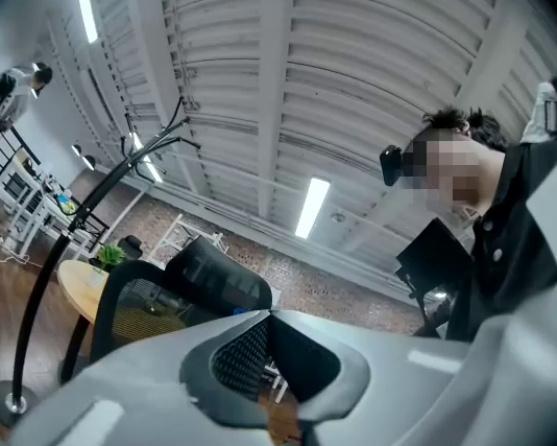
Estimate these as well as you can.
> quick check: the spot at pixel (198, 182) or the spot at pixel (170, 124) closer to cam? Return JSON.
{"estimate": "spot at pixel (170, 124)"}
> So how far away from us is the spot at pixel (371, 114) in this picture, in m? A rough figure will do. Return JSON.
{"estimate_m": 1.3}
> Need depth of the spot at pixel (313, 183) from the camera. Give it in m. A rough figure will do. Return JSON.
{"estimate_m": 1.5}
